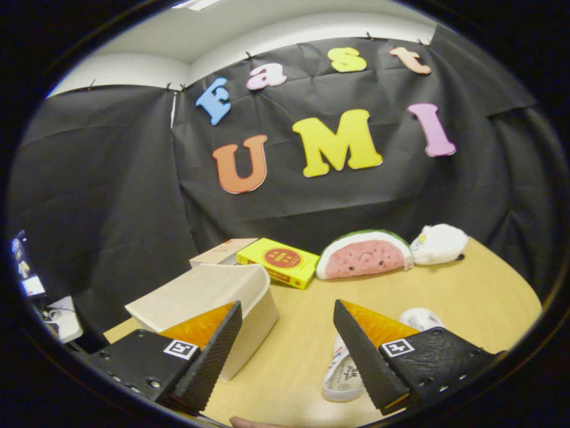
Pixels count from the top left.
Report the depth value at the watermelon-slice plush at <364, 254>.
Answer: ~49.1cm
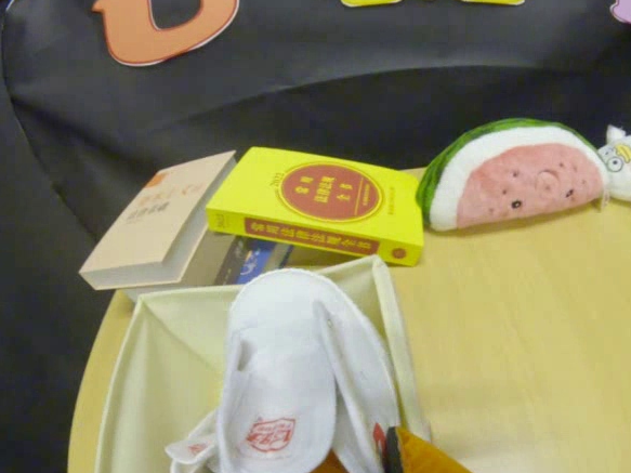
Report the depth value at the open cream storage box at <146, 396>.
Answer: ~20.4cm
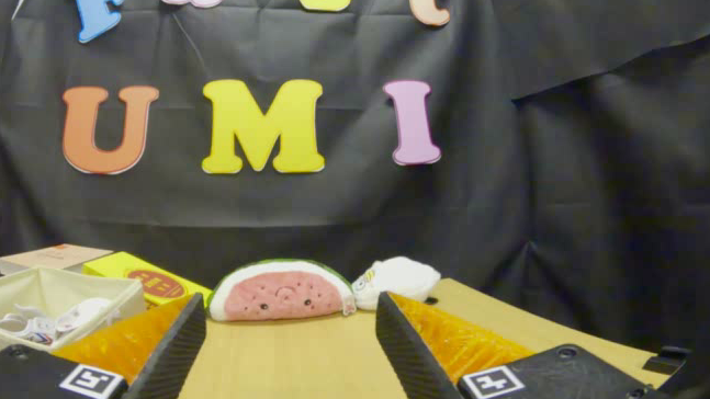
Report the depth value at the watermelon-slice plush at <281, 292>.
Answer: ~64.6cm
